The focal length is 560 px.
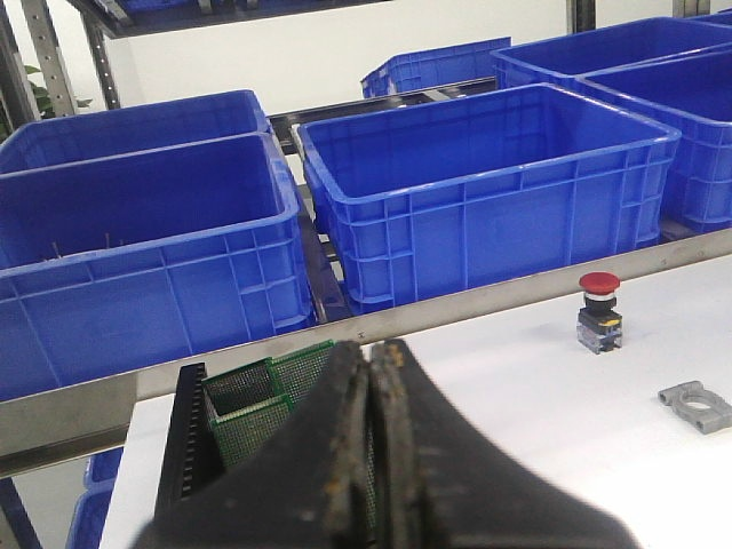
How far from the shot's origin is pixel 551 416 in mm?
506

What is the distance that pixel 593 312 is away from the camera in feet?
1.904

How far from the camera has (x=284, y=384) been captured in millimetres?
477

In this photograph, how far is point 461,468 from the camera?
0.232 ft

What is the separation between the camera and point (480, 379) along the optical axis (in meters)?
0.574

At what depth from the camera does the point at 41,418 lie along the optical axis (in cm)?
60.4

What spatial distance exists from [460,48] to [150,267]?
1522 millimetres

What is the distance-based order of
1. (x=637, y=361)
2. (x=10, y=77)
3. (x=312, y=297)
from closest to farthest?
(x=637, y=361), (x=312, y=297), (x=10, y=77)

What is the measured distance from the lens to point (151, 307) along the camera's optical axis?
0.592m

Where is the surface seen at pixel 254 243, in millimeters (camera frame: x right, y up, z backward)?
(-117, 6, -585)

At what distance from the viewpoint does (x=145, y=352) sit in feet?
2.027

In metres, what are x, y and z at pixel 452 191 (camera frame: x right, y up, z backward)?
(0.095, 0.064, -0.621)

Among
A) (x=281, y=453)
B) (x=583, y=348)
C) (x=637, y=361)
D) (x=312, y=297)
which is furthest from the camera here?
(x=312, y=297)

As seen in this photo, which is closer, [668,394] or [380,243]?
[668,394]

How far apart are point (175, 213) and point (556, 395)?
1.992 feet

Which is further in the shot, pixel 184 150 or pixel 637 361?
pixel 184 150

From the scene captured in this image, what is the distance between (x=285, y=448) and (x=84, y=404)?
0.625 metres

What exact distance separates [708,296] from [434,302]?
31.7 cm

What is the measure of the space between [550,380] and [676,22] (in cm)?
104.2

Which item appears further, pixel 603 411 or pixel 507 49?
pixel 507 49

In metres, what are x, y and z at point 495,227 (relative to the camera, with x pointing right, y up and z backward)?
(0.152, 0.026, -0.661)

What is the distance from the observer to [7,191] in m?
0.793

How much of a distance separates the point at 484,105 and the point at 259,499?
3.018ft
